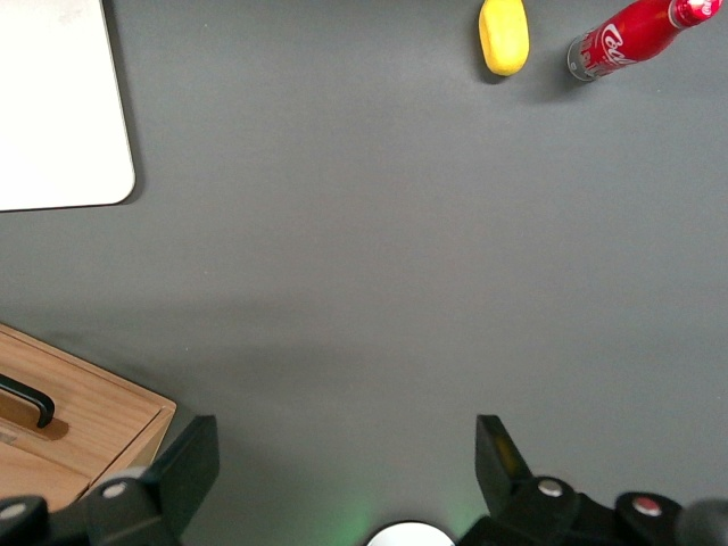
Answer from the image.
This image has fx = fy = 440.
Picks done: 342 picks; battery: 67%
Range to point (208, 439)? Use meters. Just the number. 0.133
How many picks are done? 342 picks are done.
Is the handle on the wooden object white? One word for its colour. Black
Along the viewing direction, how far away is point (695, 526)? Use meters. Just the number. 0.086
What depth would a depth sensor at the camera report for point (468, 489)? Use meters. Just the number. 0.647
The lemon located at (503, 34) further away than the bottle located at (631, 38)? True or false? True
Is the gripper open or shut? The gripper is open.
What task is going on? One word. Unclear
